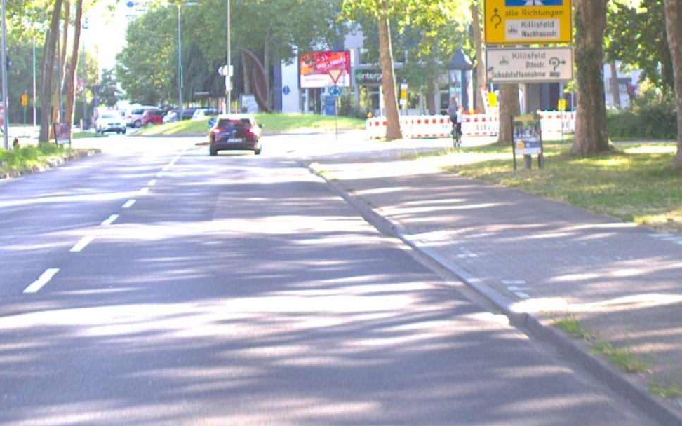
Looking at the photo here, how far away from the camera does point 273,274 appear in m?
24.5

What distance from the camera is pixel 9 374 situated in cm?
1548

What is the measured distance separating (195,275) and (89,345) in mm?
7143

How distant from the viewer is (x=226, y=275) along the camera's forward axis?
962 inches

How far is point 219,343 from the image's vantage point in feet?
57.3

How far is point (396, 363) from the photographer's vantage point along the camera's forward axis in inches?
631

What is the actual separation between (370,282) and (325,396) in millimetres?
9379

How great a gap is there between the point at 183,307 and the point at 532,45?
3168 cm

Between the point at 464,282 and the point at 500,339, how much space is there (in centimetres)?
626

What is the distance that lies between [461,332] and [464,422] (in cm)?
518

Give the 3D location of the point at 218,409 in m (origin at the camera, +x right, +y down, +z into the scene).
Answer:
(-0.68, 1.09, 13.45)

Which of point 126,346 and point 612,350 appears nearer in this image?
point 612,350

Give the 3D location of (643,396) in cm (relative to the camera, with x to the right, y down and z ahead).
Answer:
(172, 104, 1375)

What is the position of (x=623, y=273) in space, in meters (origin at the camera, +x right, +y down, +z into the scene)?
(2.79, 0.59, 23.82)

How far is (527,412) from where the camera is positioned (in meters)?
13.4

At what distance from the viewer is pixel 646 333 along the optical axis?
17.4 meters

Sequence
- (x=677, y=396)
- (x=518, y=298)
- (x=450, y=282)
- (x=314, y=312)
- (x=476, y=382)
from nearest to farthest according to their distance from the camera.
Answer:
1. (x=677, y=396)
2. (x=476, y=382)
3. (x=314, y=312)
4. (x=518, y=298)
5. (x=450, y=282)

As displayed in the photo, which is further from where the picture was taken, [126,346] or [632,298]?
[632,298]

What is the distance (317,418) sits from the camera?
13124 mm

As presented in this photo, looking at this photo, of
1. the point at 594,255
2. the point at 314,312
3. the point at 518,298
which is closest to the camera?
the point at 314,312

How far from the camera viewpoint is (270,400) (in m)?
13.9

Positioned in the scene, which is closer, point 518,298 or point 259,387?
point 259,387

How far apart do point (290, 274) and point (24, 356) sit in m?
8.13
